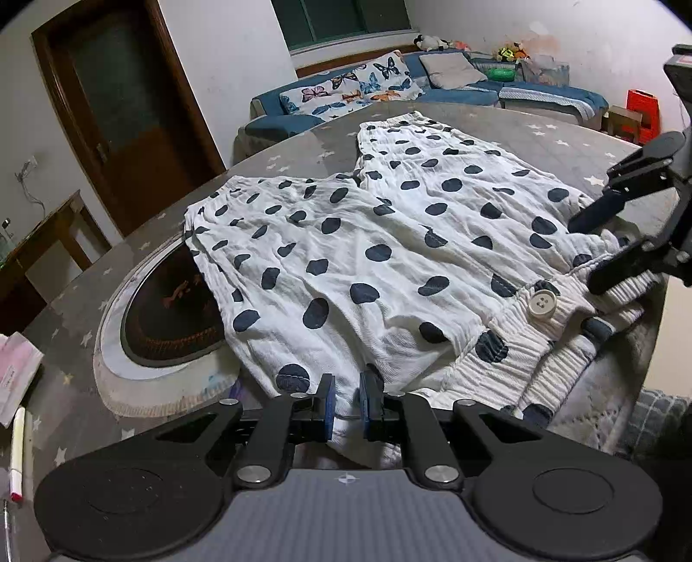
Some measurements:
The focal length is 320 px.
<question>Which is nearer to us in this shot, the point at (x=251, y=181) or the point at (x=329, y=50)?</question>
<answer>point at (x=251, y=181)</answer>
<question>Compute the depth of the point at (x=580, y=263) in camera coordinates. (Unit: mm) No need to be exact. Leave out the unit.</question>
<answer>171</answer>
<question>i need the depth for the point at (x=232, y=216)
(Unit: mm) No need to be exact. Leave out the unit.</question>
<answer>355</answer>
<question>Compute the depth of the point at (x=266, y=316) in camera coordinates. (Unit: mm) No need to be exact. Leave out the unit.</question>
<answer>199</answer>
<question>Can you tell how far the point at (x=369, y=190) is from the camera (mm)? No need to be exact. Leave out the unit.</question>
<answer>310</answer>
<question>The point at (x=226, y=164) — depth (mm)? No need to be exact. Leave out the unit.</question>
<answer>1988</answer>
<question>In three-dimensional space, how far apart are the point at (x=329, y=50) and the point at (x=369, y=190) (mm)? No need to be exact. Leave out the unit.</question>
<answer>2948</answer>
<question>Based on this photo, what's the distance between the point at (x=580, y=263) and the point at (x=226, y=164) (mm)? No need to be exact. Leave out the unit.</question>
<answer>2275</answer>
